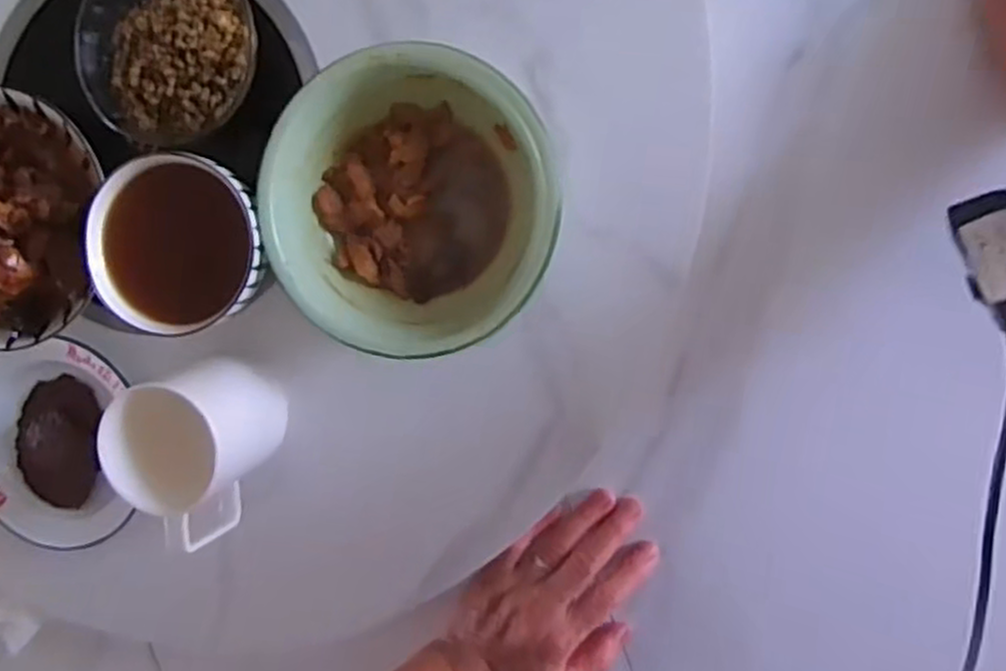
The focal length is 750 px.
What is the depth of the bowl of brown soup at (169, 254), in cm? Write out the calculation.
Edge pixels: (173, 153), (173, 336)
True size ≈ 11.8 cm
Size in the image = 336 − 153 = 183 px
Distance from the camera = focal length × true size ÷ size in the image = 750 × 11.8 ÷ 183 = 48.4 cm
